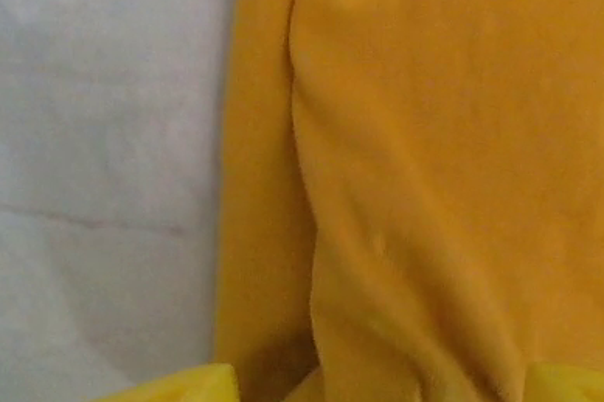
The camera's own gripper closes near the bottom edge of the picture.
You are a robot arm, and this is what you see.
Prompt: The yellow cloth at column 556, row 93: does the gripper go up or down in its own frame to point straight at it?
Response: It's up in the gripper's frame.

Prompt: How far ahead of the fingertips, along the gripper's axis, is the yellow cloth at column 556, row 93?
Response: Around 0.054 m to go.

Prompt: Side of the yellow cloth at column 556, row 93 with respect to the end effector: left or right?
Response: Right, judging by the image.

